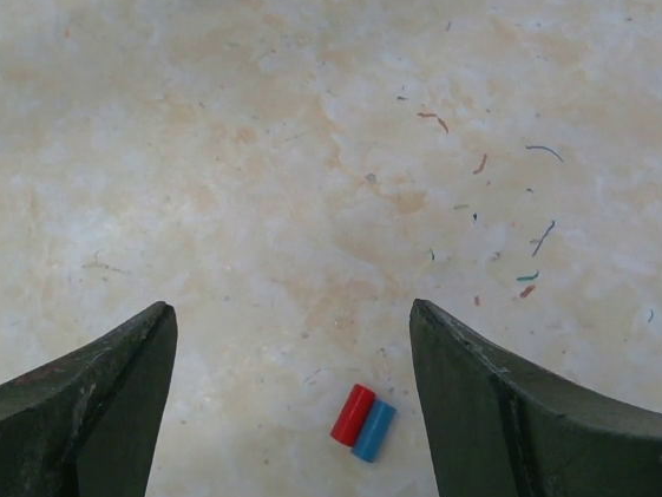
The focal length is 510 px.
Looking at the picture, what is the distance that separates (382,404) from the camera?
26.4cm

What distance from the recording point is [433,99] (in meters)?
0.32

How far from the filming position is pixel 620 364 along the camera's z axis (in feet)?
0.88

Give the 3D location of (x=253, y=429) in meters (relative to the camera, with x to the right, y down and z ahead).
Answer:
(-0.042, 0.097, 0.272)

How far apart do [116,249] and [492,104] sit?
249 millimetres

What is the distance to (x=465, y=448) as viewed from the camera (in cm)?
10.2

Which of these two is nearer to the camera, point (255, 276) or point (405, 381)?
point (405, 381)

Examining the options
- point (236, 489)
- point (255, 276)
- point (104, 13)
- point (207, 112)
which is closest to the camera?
point (236, 489)

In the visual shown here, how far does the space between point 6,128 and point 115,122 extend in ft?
0.26

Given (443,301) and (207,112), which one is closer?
(443,301)

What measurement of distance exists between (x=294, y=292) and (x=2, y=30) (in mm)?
303

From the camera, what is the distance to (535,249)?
290mm

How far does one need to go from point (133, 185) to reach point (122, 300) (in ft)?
0.24

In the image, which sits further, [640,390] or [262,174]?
[262,174]

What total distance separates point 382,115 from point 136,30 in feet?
0.62

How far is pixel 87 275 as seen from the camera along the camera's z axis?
30.5 cm

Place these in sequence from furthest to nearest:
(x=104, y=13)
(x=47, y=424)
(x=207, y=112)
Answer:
(x=104, y=13) → (x=207, y=112) → (x=47, y=424)

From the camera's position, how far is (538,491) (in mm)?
72

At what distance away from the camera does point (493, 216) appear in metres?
0.30

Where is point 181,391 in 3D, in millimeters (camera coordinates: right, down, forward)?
(-84, 80, 281)

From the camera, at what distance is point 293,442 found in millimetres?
269

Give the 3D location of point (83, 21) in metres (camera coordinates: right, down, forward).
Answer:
(-0.182, -0.166, 0.362)

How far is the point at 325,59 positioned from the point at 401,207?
4.54 inches
